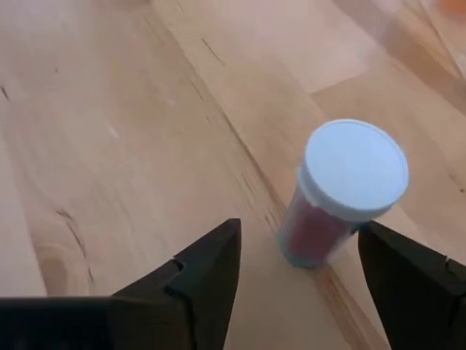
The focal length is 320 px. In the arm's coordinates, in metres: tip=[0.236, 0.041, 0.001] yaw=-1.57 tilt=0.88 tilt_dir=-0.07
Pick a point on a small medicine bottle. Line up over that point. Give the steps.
Small medicine bottle: at (352, 178)
Going straight down, the gripper lands at: (304, 231)
Error right in the image ≈ 0.005 m
Error up in the image ≈ -0.001 m
Image right, in the arm's axes = (cos(yaw), sin(yaw)) = (cos(-1.57), sin(-1.57)) = (0.001, -1.000)
Image up, in the arm's axes = (-sin(yaw), cos(yaw)) = (1.000, 0.001)
Move = error right * image right + error up * image up = 0.005 * (0.001, -1.000) + (-0.001) * (1.000, 0.001) = (-0.001, -0.005) m
New position = tip + move = (0.236, 0.041) + (-0.001, -0.005) = (0.235, 0.036) m
Distance to move = sqrt((-0.001)^2 + (-0.005)^2) = 0.005 m
Lined up before moving (within 0.02 m)? 0.005 < 0.02, so yes
